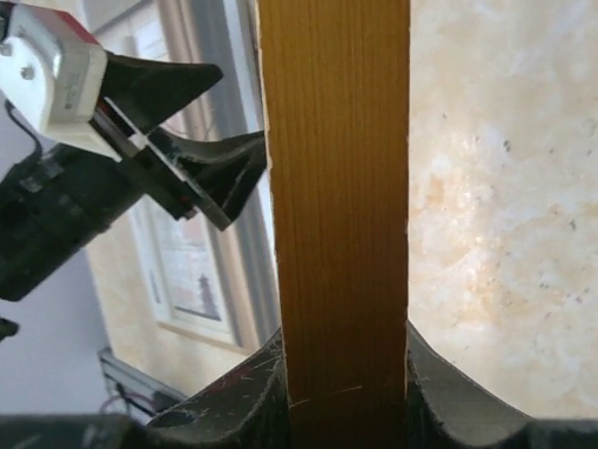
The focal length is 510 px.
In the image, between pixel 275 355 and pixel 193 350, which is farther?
pixel 193 350

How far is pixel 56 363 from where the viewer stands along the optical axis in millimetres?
889

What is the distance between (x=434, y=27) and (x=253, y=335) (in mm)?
346

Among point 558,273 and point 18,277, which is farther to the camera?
point 18,277

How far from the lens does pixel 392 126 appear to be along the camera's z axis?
0.240 feet

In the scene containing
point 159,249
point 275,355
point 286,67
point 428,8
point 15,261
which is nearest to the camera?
point 286,67

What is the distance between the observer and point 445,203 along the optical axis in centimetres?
31.4

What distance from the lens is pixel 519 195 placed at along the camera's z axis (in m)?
0.275

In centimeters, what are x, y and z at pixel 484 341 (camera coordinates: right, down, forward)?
(12.0, 7.6, 31.4)

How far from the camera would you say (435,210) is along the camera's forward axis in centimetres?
32.2

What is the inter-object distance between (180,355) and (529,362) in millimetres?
491

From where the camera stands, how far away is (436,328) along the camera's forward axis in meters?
0.343

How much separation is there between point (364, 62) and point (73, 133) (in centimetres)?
23.7

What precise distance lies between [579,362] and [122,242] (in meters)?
0.604

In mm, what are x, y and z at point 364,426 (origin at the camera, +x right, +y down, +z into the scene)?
(12, 35, 87)

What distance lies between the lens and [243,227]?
1.588ft

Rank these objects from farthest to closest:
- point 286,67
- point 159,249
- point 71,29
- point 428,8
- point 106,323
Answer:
1. point 106,323
2. point 159,249
3. point 428,8
4. point 71,29
5. point 286,67

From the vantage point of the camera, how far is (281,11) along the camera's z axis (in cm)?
6.8

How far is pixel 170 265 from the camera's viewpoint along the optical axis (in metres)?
0.622

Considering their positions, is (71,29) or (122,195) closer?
(71,29)

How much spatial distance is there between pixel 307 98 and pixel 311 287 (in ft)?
0.094

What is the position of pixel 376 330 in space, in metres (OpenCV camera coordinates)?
(0.013, 0.018, 0.083)

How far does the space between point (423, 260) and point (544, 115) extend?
0.124m
